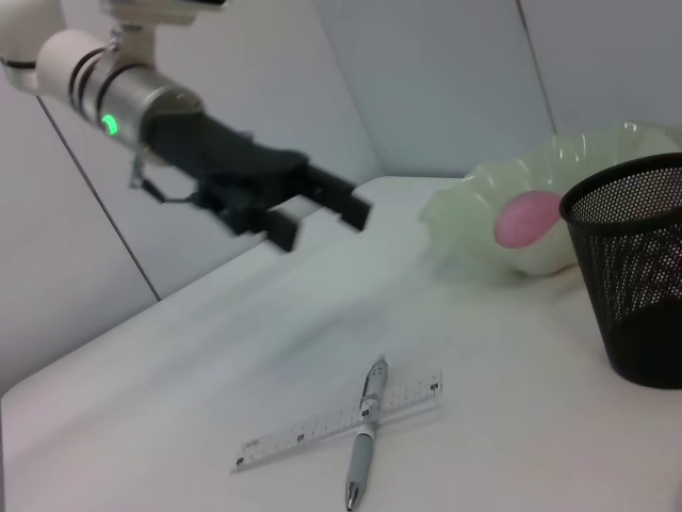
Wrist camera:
Input: In terms of depth, which comes first from the camera: the surface at [15, 155] or the surface at [458, 347]? Tell me briefly.
Output: The surface at [458, 347] is closer.
Input: In terms of depth, which comes first from the camera: the surface at [595, 170] or the surface at [623, 273]? Tell me briefly.
Output: The surface at [623, 273] is closer.
Input: In terms of depth, which comes first from the camera: the surface at [104, 156] or the surface at [326, 312]? Tell me briefly.
Output: The surface at [326, 312] is closer.
Input: How far away from the viewer does the surface at [382, 16] sit? No need to be exact. Tell me briefly.
Output: Looks like 80 centimetres.
Input: Say how far the surface at [326, 312] is from the surface at [623, 273]. No need to be exact. Tell me briefly.
Output: I get 34 centimetres.
Input: Give the 3D distance separating the surface at [595, 170] and the surface at [15, 155]. No need to be exact. Tell me briefly.
Output: Close to 65 centimetres.
Input: In three-dimensional space, how far apart are the surface at [382, 16] and the surface at [104, 156]? No need to be exact. Tell me briefly.
Output: The distance is about 39 centimetres.
